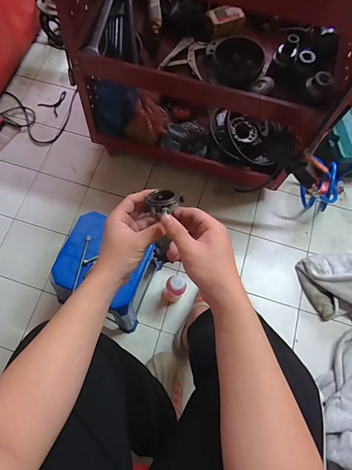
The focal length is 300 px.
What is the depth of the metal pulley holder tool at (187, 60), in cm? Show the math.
Opposite edges: (157, 67), (202, 79)
True span across the view ≈ 12.6 cm
Span in the image = √((202 - 157)² + (79 - 67)²) = 47 px
Depth = focal length × true span / span in the image = 300 × 12.6 / 47 = 80.4 cm
